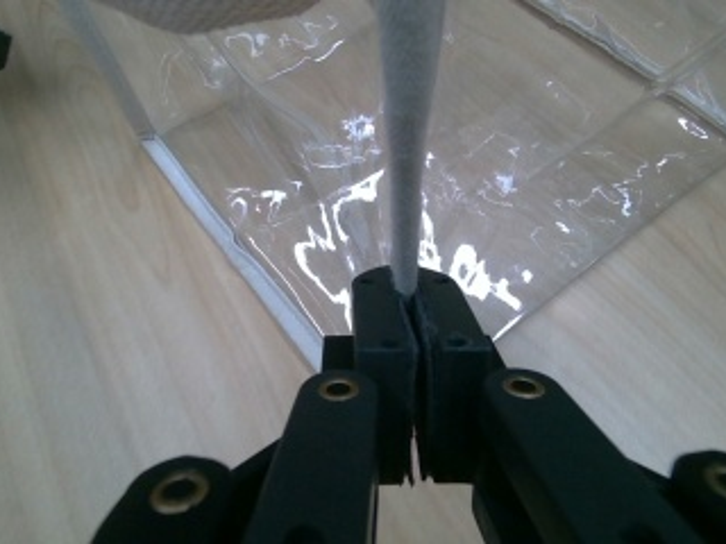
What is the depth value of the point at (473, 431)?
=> 77 mm.
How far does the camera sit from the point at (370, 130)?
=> 265 mm.
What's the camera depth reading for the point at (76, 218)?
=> 244 mm.
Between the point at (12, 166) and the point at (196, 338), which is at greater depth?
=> The point at (12, 166).
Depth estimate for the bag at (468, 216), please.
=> 238 mm.
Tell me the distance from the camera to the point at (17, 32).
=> 313 mm.
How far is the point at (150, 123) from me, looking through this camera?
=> 273 mm.
